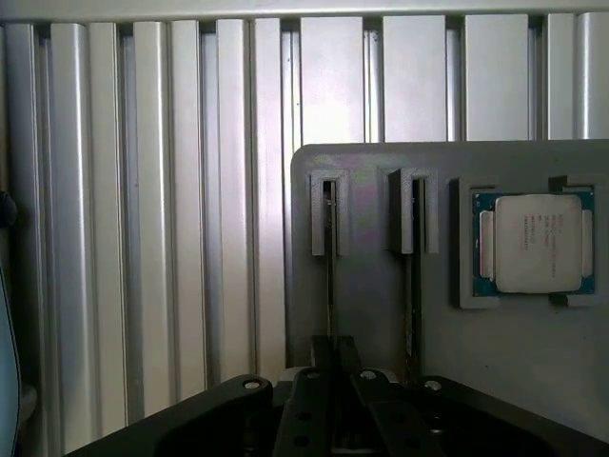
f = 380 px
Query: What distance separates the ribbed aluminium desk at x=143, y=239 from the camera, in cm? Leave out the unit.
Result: 18.2
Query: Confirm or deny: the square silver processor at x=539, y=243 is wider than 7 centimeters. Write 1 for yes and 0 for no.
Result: 0
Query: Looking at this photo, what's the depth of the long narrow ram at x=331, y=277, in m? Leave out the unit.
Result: 0.171
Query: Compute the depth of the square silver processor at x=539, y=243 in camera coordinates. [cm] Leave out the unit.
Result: 16.0
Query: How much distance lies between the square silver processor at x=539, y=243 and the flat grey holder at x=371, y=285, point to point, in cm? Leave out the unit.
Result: 7.4
